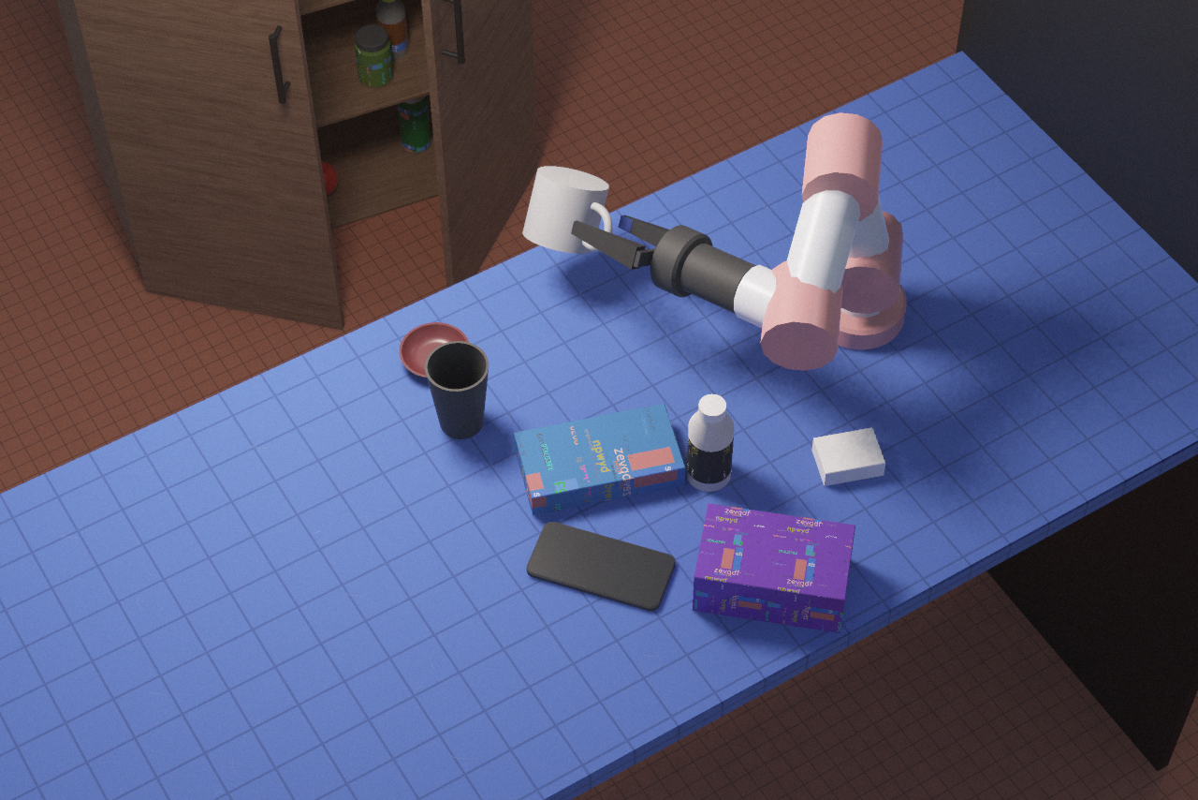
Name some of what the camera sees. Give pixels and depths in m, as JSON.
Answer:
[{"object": "cup", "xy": [458, 387], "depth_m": 2.630}, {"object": "box", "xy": [773, 568], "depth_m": 2.437}]

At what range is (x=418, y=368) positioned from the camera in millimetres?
2682

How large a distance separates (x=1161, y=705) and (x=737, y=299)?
1152 mm

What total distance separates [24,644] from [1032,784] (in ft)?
5.199

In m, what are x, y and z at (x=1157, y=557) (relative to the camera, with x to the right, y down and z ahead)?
(0.761, 0.215, 3.126)

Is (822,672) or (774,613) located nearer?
(774,613)

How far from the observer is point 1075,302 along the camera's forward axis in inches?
108.07

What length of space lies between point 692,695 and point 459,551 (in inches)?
12.28

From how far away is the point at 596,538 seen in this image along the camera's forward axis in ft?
8.306

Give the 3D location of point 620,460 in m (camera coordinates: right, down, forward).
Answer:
(0.024, 0.067, 2.563)

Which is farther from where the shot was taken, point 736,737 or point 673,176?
point 673,176

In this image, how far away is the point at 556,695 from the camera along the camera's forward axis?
2.420m

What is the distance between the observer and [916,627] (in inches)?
139.58

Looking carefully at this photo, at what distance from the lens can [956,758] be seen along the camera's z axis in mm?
3407

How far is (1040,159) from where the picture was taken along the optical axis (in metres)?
2.887

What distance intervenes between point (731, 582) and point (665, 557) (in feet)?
0.371

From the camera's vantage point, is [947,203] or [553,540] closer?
[553,540]

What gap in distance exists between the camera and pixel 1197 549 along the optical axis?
119.07 inches
